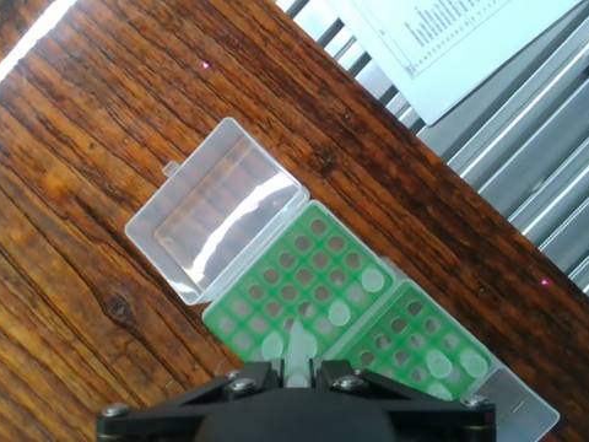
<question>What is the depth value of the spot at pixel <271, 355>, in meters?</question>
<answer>0.391m</answer>
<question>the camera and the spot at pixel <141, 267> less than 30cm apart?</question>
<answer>No</answer>
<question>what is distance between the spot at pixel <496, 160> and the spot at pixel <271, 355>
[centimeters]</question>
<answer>28.4cm</answer>
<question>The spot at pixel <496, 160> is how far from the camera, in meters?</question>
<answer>0.517m</answer>
